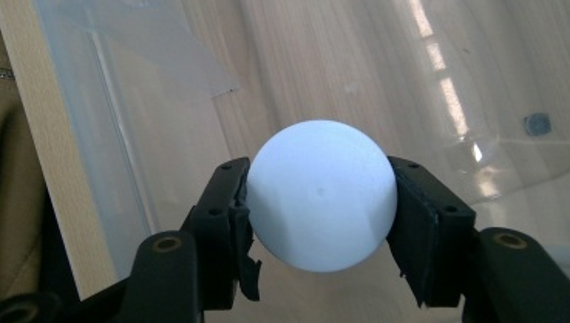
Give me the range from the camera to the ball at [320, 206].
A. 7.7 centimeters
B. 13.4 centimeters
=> A.
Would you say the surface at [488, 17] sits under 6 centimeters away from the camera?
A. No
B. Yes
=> A.
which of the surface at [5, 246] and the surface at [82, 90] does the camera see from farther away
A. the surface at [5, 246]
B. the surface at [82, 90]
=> A.
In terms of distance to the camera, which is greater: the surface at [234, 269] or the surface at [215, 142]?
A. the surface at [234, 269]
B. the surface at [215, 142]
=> B.
